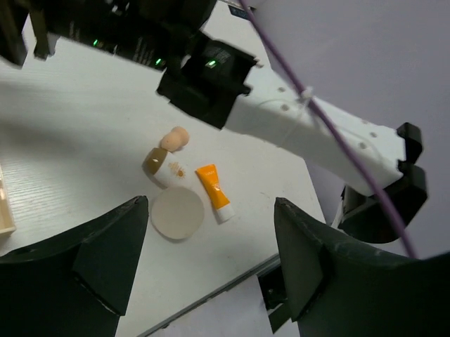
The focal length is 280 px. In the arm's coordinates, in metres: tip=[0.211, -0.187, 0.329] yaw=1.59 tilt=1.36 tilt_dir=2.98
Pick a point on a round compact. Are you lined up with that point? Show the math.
Round compact: pixel (177, 208)
Where the gripper would land if lowered vertically: (64, 253)
Gap right in the image ≈ 0.145 m
Gap up in the image ≈ 0.081 m
Image right, in the arm's axes = (cos(yaw), sin(yaw)) = (cos(1.59), sin(1.59)) = (-0.019, 1.000)
Image up, in the arm's axes = (-sin(yaw), cos(yaw)) = (-1.000, -0.019)
Move = gap right · image right + gap up · image up = 0.145 · (-0.019, 1.000) + 0.081 · (-1.000, -0.019) = (-0.084, 0.143) m
Target = tip + move = (0.211, -0.187) + (-0.084, 0.143) = (0.127, -0.044) m
Distance to move = √((-0.084)² + 0.143²) = 0.166 m
Lined up (within 0.02 m)? 0.166 ≥ 0.02, so no
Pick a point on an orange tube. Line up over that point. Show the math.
Orange tube: pixel (207, 173)
Where the gripper would land if lowered vertically: (64, 253)
Gap right in the image ≈ 0.218 m
Gap up in the image ≈ 0.172 m
Image right, in the arm's axes = (cos(yaw), sin(yaw)) = (cos(1.59), sin(1.59)) = (-0.019, 1.000)
Image up, in the arm's axes = (-sin(yaw), cos(yaw)) = (-1.000, -0.019)
Move = gap right · image right + gap up · image up = 0.218 · (-0.019, 1.000) + 0.172 · (-1.000, -0.019) = (-0.176, 0.215) m
Target = tip + move = (0.211, -0.187) + (-0.176, 0.215) = (0.035, 0.028) m
Distance to move = √((-0.176)² + 0.215²) = 0.278 m
Lined up to begin with (within 0.02 m)? 0.278 ≥ 0.02, so no
